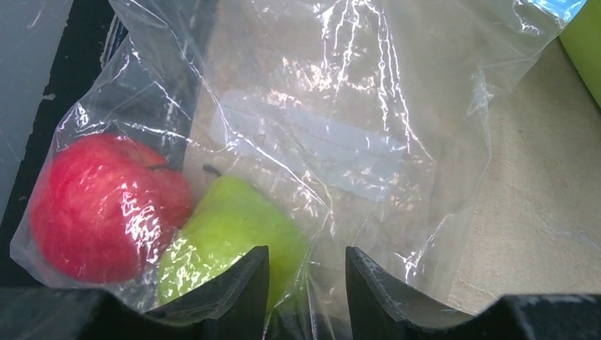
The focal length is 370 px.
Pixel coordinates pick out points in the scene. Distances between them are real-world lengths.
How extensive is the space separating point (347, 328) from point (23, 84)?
30.0cm

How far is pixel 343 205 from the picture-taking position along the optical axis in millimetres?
212

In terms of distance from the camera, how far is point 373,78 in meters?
0.224

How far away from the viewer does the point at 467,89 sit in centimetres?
21.0

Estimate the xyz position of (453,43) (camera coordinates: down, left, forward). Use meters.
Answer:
(-0.076, -0.092, 0.214)

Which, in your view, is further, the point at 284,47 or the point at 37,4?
the point at 37,4

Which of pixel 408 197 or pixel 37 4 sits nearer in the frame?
pixel 408 197

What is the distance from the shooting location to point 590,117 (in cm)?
19.1

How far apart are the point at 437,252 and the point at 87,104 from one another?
25.7 centimetres

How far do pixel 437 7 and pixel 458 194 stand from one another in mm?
112

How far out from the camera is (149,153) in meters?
0.209

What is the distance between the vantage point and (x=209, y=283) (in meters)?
0.099

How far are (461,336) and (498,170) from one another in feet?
0.593

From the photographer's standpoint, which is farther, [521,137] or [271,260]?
[521,137]

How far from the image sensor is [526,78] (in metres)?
0.204

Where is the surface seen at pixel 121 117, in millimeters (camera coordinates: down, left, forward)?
(-37, 126, 258)

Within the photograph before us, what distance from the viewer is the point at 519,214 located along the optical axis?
19.0cm

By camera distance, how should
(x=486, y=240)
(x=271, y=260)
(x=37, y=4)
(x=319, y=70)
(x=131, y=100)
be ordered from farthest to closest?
(x=37, y=4)
(x=131, y=100)
(x=319, y=70)
(x=486, y=240)
(x=271, y=260)

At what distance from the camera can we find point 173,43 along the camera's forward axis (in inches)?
10.37

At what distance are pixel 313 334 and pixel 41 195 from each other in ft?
0.501

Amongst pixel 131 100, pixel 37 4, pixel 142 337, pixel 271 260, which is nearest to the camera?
pixel 142 337

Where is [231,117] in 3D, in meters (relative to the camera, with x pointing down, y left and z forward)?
(-0.035, 0.046, 0.245)

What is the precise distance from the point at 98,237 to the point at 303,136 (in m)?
0.122
